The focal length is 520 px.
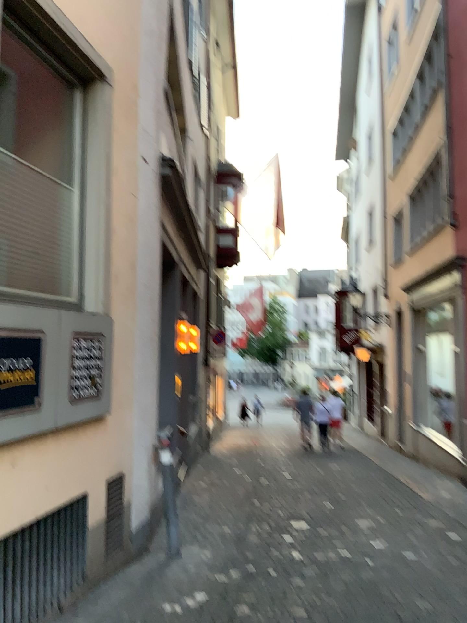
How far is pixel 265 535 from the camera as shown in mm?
4805

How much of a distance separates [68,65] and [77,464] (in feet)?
8.94

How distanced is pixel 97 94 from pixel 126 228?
1.01 m

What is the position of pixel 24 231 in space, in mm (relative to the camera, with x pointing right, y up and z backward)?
(-1250, 441, -3109)

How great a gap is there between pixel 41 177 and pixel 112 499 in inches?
91.9

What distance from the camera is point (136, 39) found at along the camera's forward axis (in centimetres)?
430

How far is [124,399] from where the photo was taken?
4.03m

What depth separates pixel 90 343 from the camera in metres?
3.41

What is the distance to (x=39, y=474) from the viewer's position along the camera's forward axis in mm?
2932

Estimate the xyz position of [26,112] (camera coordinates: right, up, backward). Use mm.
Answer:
(-1539, 1441, -3873)

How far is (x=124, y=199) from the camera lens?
4.13m

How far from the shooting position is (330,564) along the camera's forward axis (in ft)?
13.8

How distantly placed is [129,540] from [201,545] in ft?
2.57

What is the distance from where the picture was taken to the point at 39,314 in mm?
2947

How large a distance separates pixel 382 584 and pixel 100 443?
7.64ft

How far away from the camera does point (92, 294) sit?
366 centimetres

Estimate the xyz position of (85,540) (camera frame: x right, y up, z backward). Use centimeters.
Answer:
(-98, -156, -343)
